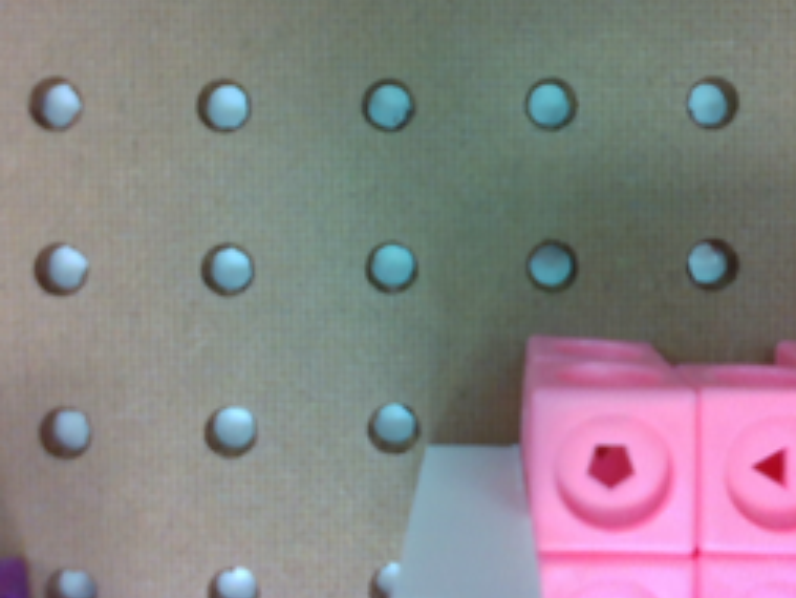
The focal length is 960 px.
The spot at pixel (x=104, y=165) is 0.000 m above the work surface.
